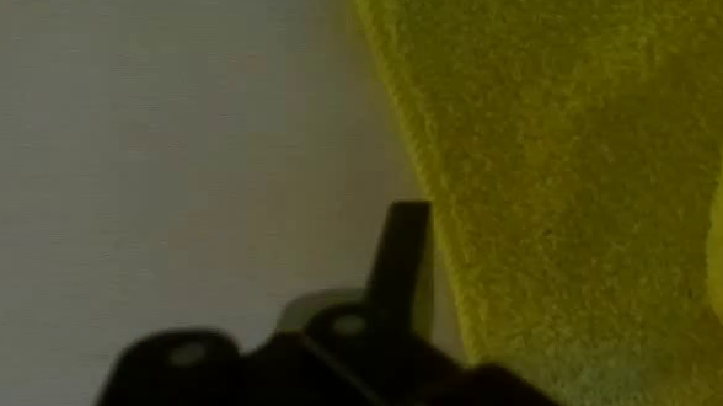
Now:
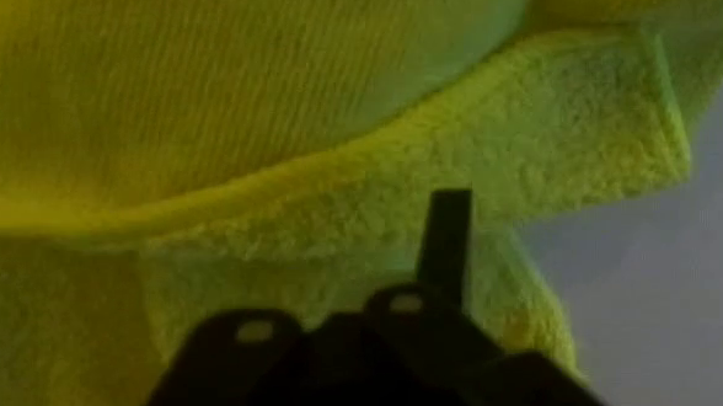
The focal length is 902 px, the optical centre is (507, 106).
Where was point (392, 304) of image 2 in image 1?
on the gripper
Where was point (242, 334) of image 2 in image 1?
on the gripper
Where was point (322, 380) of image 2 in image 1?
on the gripper
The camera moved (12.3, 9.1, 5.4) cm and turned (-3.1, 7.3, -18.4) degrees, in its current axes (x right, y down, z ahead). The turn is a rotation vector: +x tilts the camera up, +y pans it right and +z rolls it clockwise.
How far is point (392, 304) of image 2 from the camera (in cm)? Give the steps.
Match in image 1: it moves with the camera, so can't triangulate
Depth ≈ 11.8 cm
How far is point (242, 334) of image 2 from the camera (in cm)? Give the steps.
Match in image 1: it moves with the camera, so can't triangulate
Depth ≈ 11.0 cm
